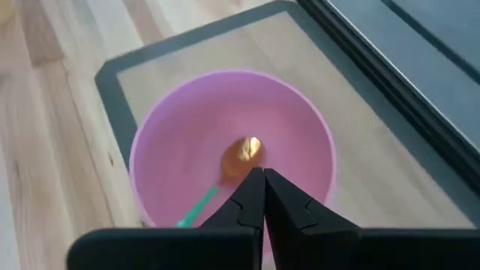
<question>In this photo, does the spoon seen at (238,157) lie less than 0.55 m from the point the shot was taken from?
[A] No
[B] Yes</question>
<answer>[B] Yes</answer>
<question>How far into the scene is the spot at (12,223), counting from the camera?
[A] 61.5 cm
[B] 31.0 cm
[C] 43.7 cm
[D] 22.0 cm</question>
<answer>[D] 22.0 cm</answer>
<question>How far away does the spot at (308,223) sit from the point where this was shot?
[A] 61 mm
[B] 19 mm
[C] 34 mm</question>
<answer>[A] 61 mm</answer>
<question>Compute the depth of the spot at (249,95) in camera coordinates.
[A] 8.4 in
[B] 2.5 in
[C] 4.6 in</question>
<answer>[A] 8.4 in</answer>
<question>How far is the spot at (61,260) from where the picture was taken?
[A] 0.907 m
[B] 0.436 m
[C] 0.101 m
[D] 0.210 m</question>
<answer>[D] 0.210 m</answer>
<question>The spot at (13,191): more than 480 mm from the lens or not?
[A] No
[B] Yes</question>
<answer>[A] No</answer>
